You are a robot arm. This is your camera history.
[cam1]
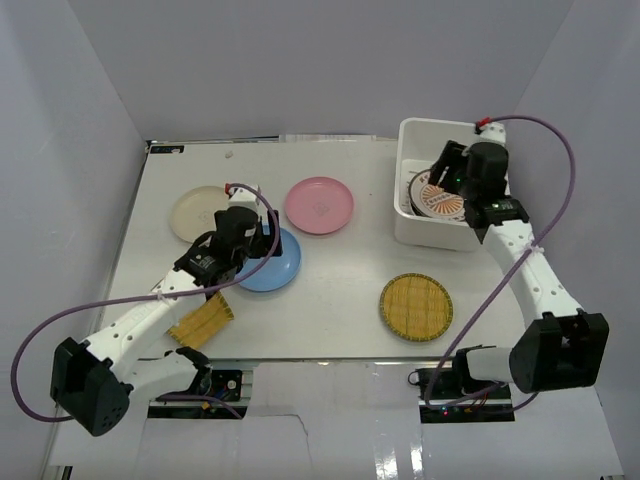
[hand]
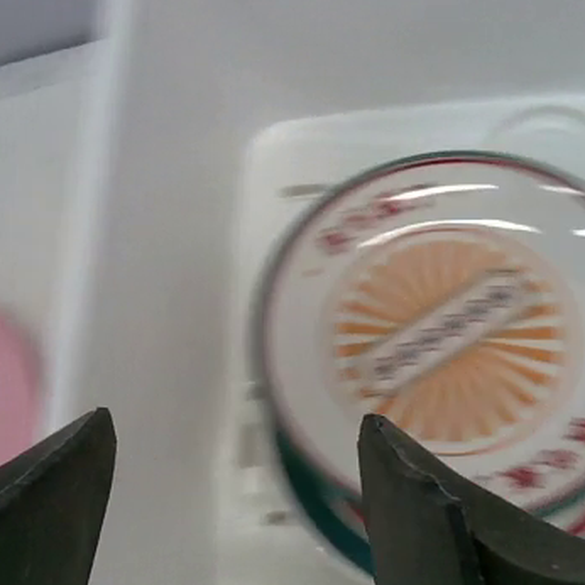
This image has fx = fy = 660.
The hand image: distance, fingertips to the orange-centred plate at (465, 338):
20.6 cm
